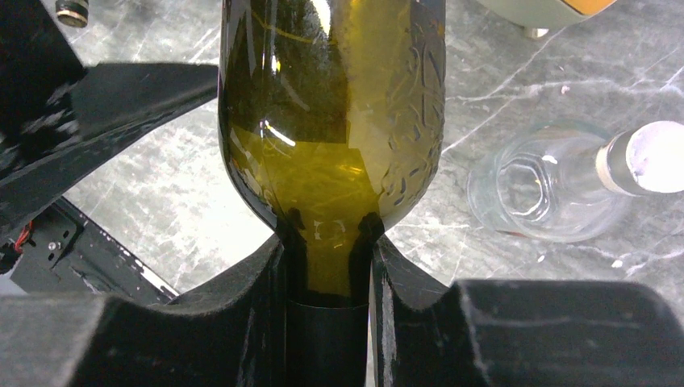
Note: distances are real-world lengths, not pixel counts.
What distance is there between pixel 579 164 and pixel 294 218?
185 mm

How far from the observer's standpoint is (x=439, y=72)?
0.361 ft

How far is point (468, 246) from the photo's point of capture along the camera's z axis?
0.39 meters

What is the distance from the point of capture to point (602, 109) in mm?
377

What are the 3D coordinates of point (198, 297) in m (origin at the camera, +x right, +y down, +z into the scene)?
(-0.033, 0.023, 0.076)

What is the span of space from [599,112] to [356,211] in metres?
0.40

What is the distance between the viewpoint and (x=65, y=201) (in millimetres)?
457

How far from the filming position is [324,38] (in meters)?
0.09

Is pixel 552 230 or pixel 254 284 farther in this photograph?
pixel 552 230

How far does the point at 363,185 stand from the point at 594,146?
173mm

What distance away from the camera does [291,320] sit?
0.12 meters

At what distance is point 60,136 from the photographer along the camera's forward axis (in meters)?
0.13

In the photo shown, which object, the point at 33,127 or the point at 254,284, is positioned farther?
the point at 33,127

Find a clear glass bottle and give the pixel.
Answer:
(557,185)

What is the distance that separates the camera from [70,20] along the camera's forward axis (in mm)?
389

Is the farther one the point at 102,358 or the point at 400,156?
the point at 400,156

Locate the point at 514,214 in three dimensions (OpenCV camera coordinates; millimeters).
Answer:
(125, 17, 262)

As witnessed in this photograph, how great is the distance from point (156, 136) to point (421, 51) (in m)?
0.44
